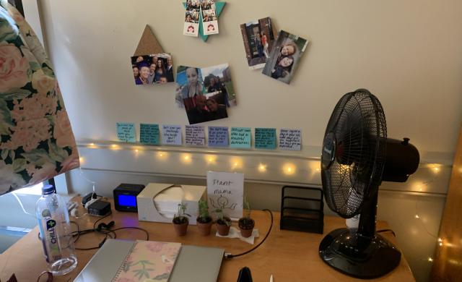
[request] longest dimension the plastic water bottle
I need it in mm.
[reply] 260 millimetres, roughly.
[request] Tell me if the fan neck stand is wider than 100 millimetres. Reply YES or NO.
[reply] YES
[request] Which one's nearer, the string of fairy lights at pixel 267,168 or the fan neck stand?
[reply] The fan neck stand, it seems.
